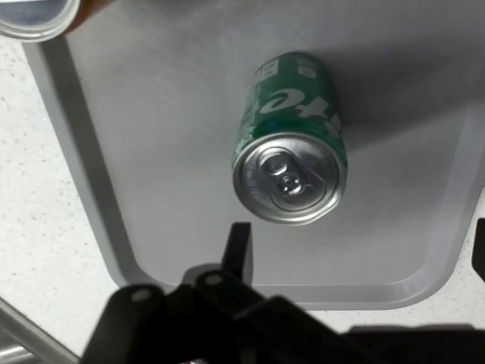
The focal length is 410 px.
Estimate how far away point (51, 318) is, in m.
0.44
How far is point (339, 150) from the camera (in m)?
0.19
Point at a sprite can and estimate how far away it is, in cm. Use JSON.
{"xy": [296, 115], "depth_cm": 19.1}
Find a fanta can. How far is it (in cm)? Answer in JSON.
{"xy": [33, 13], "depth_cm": 15.2}
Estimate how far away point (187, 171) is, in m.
0.32
